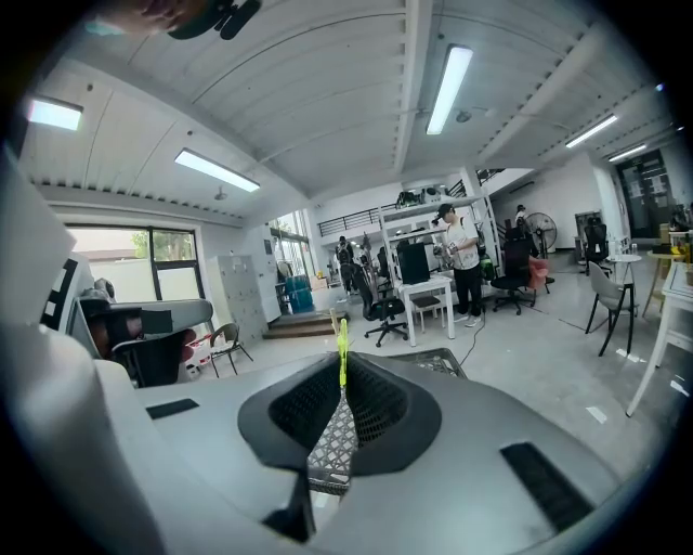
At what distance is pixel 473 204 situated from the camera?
2417 mm

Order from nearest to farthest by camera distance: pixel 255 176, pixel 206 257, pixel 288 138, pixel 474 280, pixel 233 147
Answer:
1. pixel 233 147
2. pixel 288 138
3. pixel 474 280
4. pixel 255 176
5. pixel 206 257

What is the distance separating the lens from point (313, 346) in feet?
7.42

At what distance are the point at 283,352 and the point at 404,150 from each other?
3433 millimetres

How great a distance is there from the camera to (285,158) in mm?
1850

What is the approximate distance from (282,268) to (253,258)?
0.98 meters

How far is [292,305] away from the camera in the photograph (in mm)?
3930

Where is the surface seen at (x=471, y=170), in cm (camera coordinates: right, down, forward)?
(235.8, -193.4, 233.5)

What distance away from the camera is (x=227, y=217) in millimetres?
2822

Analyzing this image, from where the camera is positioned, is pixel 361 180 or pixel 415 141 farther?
pixel 361 180

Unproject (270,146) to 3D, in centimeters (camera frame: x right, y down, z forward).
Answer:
(-90.6, -149.6, 154.6)

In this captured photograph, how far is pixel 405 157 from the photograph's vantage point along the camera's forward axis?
233.0cm

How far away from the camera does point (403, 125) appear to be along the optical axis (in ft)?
4.84

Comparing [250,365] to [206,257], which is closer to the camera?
[250,365]

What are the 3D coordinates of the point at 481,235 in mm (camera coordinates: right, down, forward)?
(2253, -625, 2245)

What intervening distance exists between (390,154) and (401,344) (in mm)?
2782

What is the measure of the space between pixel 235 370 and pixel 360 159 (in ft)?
11.47

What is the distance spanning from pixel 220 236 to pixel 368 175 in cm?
310.0

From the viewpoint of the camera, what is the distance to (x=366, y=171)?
2.65m

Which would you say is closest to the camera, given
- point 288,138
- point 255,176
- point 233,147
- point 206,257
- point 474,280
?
point 233,147

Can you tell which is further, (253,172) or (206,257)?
(206,257)

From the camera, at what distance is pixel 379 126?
1585 millimetres

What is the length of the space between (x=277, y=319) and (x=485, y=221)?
4.54m
